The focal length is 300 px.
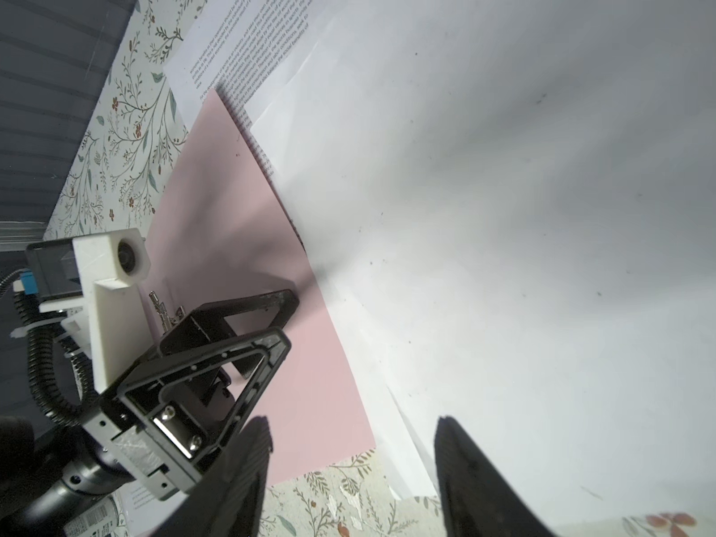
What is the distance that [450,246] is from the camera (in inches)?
6.81

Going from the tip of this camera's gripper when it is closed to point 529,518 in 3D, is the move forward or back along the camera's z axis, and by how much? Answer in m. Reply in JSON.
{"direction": "back", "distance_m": 0.036}

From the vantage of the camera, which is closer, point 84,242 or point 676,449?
point 676,449

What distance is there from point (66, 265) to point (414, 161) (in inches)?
8.10

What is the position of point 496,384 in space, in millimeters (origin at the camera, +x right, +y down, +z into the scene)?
(76, 60, 168)

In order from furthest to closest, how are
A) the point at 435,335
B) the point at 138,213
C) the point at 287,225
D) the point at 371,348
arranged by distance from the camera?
the point at 138,213, the point at 287,225, the point at 371,348, the point at 435,335

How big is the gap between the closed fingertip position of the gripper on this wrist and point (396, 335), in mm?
107

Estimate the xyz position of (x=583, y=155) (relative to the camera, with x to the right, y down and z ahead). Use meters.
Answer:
(0.102, -0.048, 0.136)

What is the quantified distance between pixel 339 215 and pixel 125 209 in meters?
0.373

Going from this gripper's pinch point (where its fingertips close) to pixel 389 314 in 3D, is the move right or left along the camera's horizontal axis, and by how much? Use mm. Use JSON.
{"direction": "right", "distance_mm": 23}

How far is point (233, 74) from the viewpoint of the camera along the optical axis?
26.0 centimetres

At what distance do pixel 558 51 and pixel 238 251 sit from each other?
0.260 m

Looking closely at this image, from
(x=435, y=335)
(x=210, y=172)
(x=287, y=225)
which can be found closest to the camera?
(x=435, y=335)

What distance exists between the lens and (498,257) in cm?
16.0

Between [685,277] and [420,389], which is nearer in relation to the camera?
[685,277]

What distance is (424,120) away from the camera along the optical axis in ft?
0.567

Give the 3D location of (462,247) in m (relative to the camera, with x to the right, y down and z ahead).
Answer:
(0.058, -0.011, 0.169)

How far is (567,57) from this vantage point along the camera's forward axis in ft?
0.442

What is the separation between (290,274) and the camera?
246 mm

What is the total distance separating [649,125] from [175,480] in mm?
271

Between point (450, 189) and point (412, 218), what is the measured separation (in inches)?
1.06

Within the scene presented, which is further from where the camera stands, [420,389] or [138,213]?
[138,213]

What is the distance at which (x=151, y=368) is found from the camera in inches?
6.11

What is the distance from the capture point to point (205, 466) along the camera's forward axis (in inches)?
6.33

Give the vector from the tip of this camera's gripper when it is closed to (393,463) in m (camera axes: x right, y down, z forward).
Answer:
(0.027, 0.078, 0.116)

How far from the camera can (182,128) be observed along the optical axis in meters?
0.313

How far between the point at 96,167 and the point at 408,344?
0.546 meters
